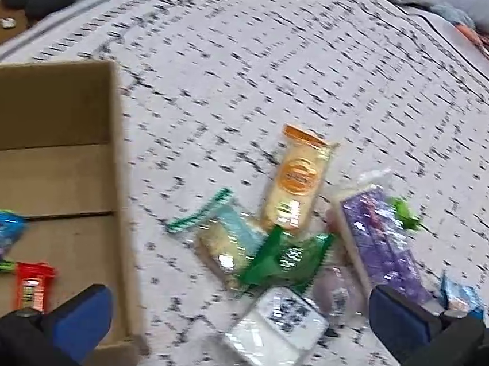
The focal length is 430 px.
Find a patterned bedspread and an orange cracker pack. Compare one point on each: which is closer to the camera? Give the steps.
Patterned bedspread: at (304, 46), depth ~ 48.7 cm
Orange cracker pack: at (296, 181), depth ~ 34.5 cm
Comparison: 34.5 < 48.7
Closer to the camera: orange cracker pack
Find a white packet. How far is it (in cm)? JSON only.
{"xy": [278, 331], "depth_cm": 28.3}
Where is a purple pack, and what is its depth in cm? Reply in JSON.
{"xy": [384, 250], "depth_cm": 31.6}
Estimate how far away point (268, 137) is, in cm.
40.7
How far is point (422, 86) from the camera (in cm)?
51.9
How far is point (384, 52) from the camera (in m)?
0.541
